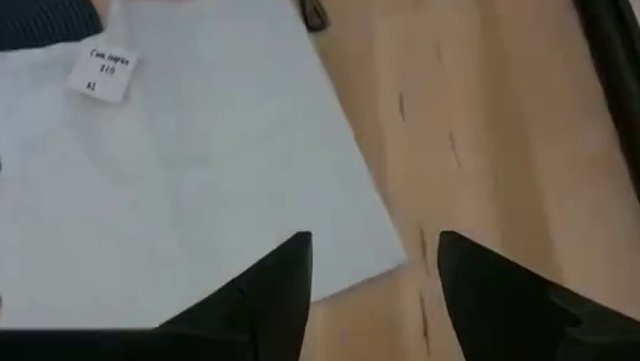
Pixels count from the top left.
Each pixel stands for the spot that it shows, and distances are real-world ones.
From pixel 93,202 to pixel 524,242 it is 264 millimetres.
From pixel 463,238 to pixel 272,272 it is 50 millimetres.
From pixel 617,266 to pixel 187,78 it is 292 millimetres.
